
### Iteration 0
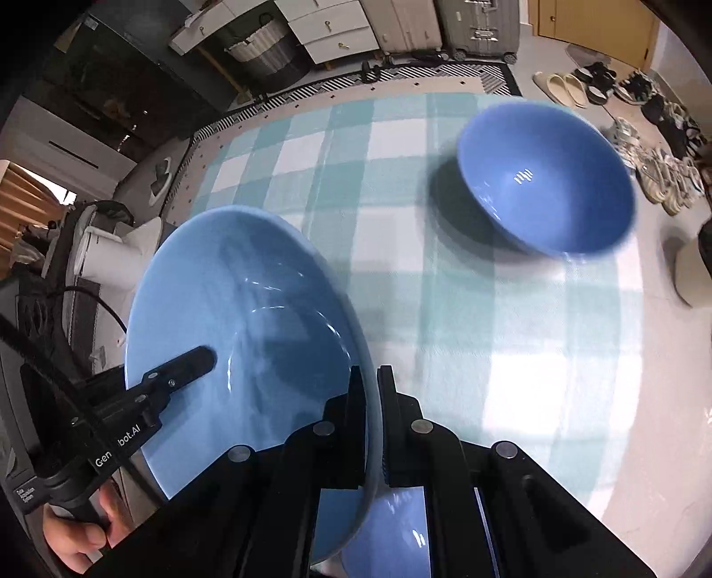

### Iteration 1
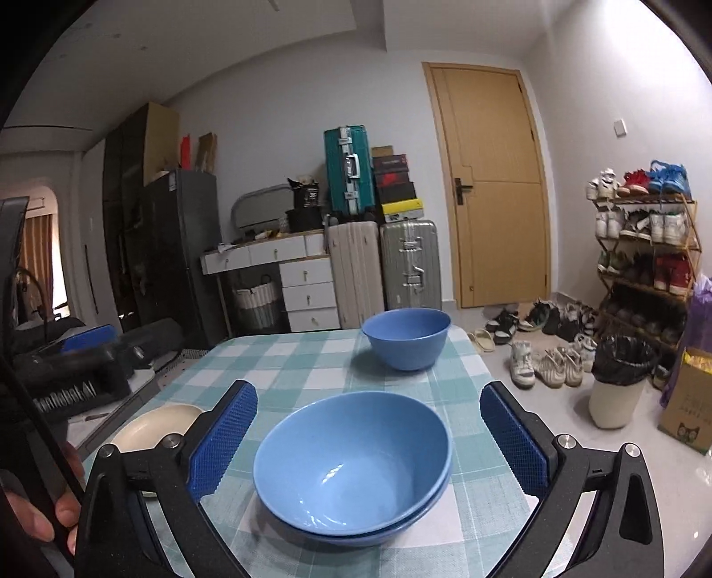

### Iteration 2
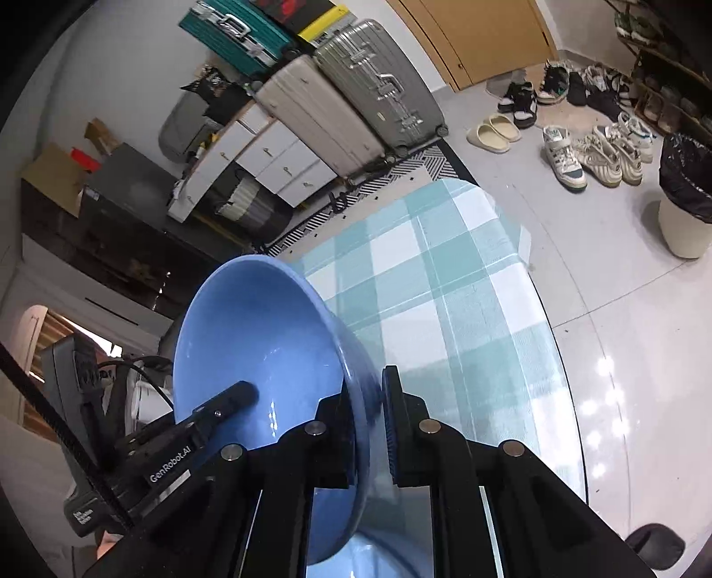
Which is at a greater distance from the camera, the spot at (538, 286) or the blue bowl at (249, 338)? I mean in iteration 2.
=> spot at (538, 286)
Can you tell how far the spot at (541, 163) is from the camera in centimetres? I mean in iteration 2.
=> 78.4

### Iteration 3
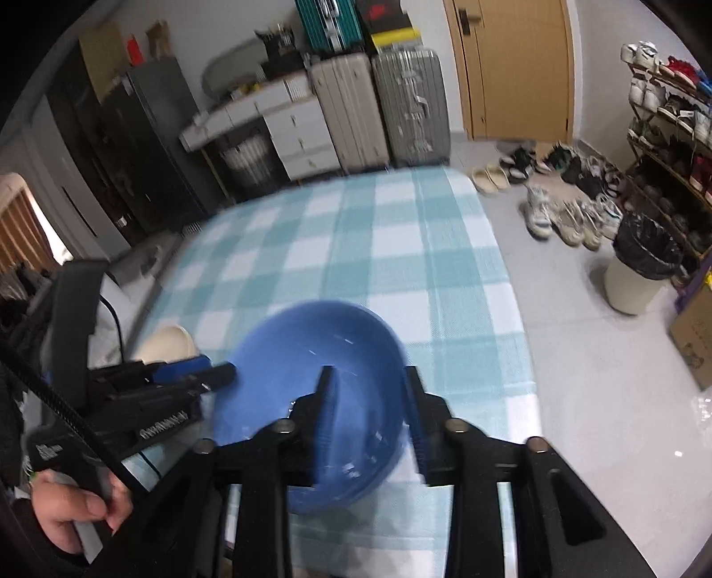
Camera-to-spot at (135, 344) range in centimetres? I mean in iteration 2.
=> 237.4
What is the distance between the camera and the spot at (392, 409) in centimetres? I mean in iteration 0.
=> 8.7
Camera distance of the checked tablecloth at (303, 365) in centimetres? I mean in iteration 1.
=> 56.4
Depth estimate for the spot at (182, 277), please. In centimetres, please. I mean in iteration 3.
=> 52.5
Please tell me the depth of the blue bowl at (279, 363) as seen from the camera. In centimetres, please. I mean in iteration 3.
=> 25.2
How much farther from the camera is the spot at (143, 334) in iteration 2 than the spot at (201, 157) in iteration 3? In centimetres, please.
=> 92.3
